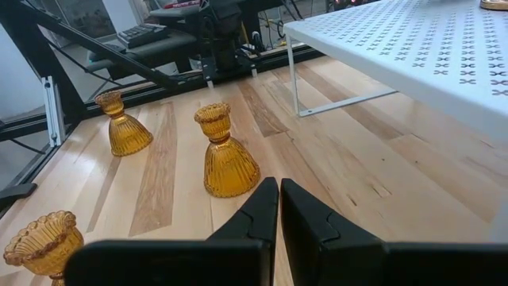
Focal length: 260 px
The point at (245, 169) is 2.2 cm above the table.
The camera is 20.0 cm above the table.
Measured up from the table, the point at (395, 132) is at 0.0 cm.
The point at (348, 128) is 0.0 cm above the table.
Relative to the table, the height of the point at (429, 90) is 13.5 cm.
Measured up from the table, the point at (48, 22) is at 19.2 cm.
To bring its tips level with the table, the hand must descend 12.3 cm.
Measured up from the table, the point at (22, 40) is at 17.3 cm.
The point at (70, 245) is 8.0 cm above the table.
